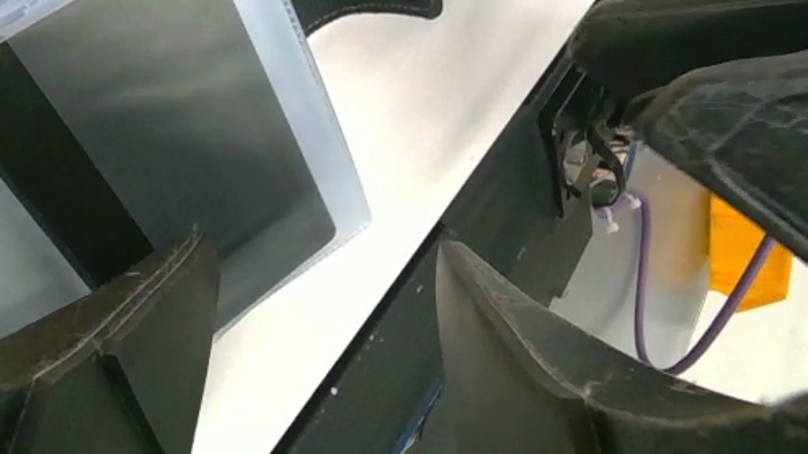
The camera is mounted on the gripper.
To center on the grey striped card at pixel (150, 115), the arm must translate left.
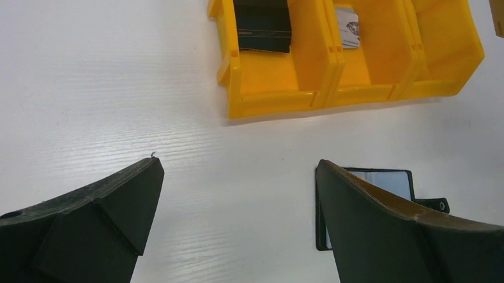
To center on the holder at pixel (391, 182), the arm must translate right.
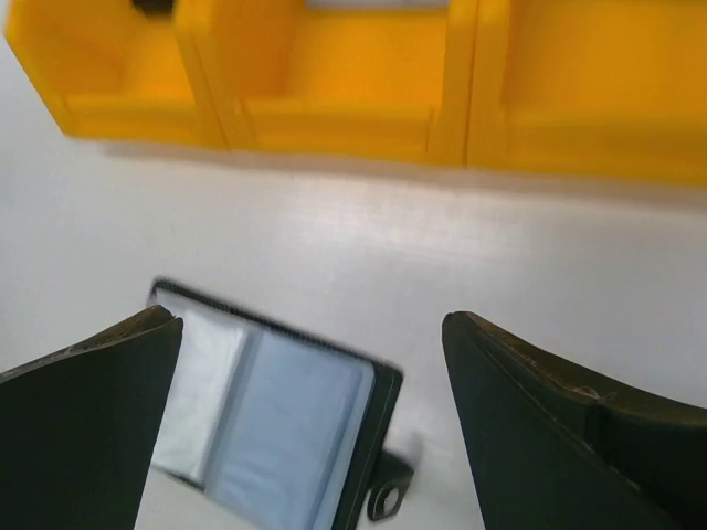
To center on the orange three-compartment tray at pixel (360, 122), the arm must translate right.
